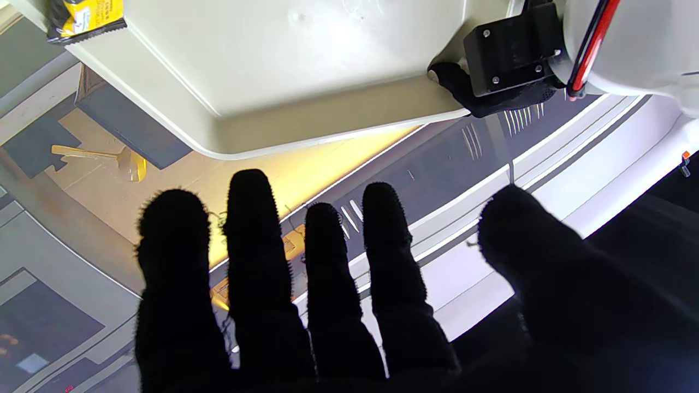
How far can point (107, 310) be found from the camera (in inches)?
20.87

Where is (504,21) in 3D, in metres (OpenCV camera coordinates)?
(0.098, -0.106, 0.180)

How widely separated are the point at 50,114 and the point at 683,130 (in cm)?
155.0

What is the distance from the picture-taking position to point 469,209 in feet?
2.379

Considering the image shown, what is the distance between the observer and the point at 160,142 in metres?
0.466

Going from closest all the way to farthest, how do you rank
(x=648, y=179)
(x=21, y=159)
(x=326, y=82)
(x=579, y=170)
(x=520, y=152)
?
(x=326, y=82)
(x=21, y=159)
(x=520, y=152)
(x=579, y=170)
(x=648, y=179)

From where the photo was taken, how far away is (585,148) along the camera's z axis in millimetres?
766

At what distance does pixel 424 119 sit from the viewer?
12.10 inches

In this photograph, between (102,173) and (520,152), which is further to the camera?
(520,152)

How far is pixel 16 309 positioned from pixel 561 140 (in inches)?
45.62

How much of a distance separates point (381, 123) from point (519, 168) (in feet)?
1.854

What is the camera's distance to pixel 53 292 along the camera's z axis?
0.492m

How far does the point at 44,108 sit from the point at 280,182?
13.81 inches

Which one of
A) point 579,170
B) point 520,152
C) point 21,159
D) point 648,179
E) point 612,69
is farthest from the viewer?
point 648,179

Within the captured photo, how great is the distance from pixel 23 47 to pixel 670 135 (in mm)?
1502

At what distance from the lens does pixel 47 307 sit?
49.7 centimetres

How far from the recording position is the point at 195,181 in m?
0.507

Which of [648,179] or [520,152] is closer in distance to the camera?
[520,152]

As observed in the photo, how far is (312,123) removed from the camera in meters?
0.323

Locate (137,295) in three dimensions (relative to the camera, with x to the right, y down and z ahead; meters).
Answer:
(-0.376, 0.180, 0.538)

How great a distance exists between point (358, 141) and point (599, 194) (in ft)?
2.472

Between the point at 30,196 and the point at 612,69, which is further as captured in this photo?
the point at 30,196

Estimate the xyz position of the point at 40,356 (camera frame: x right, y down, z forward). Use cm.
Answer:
(-54.5, 28.9, 52.2)
